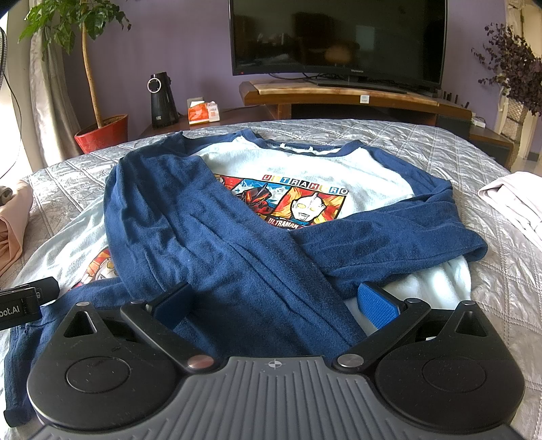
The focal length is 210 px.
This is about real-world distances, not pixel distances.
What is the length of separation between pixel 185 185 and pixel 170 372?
0.184 metres

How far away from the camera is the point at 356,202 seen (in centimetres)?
18.9

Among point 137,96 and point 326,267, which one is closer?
point 326,267

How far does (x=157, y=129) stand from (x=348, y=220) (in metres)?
1.225

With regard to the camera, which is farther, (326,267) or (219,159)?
(219,159)

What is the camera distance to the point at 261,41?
858mm

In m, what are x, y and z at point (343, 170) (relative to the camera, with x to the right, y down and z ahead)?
(0.071, -0.057, 0.230)

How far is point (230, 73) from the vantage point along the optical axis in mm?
1267

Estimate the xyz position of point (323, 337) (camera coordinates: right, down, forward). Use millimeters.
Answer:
(23, 56, 100)

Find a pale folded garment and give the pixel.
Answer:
[514, 199]

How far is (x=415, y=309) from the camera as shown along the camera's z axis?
82mm

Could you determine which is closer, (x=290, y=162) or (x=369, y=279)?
(x=369, y=279)

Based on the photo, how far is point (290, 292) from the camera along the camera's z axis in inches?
4.59

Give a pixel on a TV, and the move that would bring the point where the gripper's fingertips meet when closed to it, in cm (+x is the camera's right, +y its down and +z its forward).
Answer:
[339,37], offset (32.4, -99.6, 71.8)

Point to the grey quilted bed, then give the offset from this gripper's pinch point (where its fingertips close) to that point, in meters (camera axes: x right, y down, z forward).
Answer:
(422, 141), offset (0.276, -0.190, 0.216)

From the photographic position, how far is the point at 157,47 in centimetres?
103.2

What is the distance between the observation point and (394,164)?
244 mm

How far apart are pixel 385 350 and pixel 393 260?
8.5 centimetres

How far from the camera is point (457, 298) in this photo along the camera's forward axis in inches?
4.53

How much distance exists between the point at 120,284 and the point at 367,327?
0.503 feet
